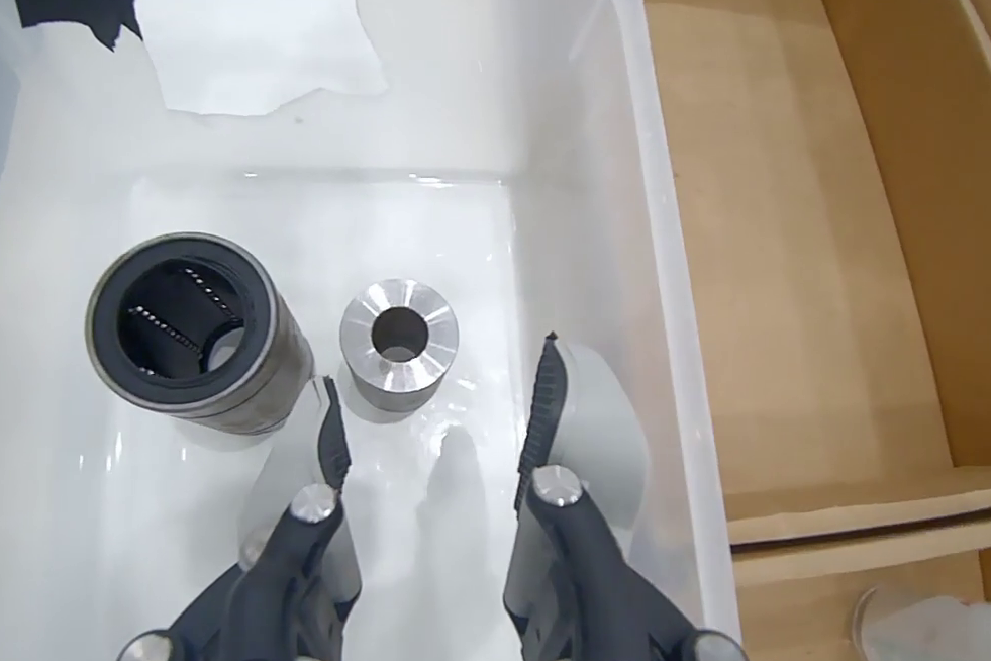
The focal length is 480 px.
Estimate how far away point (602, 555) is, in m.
0.077
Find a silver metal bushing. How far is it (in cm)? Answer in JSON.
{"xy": [399, 338], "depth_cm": 16.6}
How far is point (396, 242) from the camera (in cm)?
21.6
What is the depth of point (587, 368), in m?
0.108
